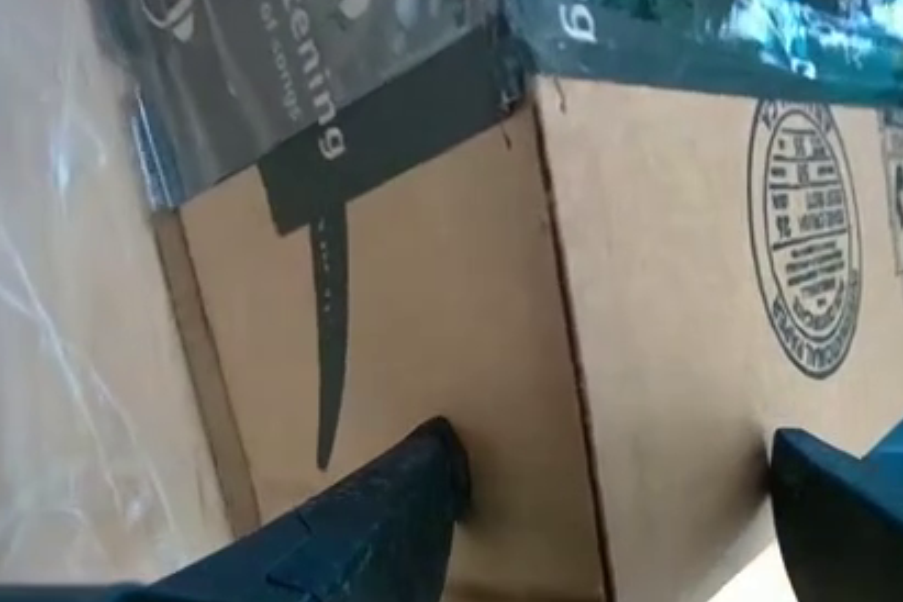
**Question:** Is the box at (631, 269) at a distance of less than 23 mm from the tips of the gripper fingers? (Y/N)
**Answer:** N

